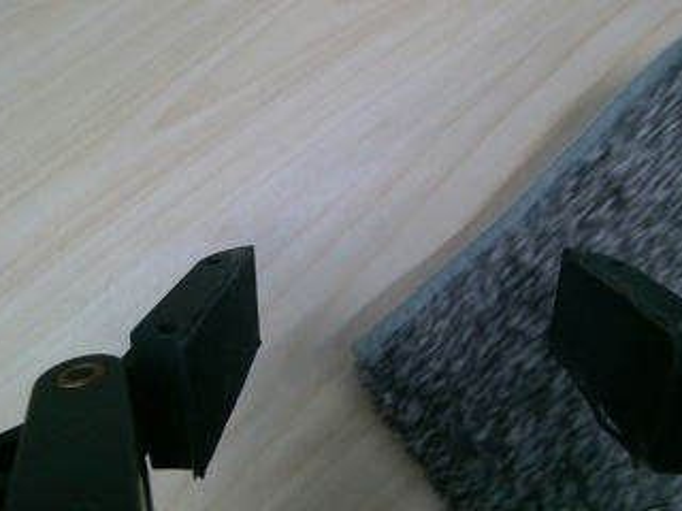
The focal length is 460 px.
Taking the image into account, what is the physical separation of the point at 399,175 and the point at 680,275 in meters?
0.077

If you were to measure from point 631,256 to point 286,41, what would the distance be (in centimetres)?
12.2

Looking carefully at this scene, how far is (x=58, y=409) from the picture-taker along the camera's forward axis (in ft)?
0.199

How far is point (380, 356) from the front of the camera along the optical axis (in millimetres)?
122

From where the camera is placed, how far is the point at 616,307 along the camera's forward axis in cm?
7.6

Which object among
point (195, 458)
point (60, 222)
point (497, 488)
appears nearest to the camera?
point (195, 458)

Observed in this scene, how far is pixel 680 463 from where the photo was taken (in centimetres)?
6.7

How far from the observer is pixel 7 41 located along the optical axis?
6.25 inches

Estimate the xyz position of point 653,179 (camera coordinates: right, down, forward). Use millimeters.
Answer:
(81, -20, 115)

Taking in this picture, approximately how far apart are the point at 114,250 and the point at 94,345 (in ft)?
0.089

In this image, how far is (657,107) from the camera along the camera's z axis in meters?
0.124

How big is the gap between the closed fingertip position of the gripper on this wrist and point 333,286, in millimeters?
24

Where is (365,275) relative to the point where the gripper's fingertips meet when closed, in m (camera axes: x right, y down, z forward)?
(-0.009, -0.002, 0.016)

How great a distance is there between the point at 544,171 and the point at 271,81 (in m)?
0.089

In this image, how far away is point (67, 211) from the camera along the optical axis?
140 millimetres

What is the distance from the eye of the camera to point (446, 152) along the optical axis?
0.138 m

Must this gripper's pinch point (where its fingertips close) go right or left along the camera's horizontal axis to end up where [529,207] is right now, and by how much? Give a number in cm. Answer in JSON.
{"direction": "right", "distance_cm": 3.5}

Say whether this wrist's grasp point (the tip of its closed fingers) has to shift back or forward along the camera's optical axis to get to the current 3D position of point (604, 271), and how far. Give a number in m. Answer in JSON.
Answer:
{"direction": "back", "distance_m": 0.030}

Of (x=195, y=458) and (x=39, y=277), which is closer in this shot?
(x=195, y=458)

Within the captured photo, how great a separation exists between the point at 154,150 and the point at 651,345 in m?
0.137

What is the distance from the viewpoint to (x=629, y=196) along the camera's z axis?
0.114 meters

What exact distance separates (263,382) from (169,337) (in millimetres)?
60

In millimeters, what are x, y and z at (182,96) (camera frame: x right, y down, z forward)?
(-50, -50, 149)

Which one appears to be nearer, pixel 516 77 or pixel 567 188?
pixel 567 188

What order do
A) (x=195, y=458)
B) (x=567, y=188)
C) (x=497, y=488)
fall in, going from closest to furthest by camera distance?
(x=195, y=458), (x=497, y=488), (x=567, y=188)

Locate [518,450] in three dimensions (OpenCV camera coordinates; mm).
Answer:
(37, 41, 94)

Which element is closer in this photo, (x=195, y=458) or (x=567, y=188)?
(x=195, y=458)
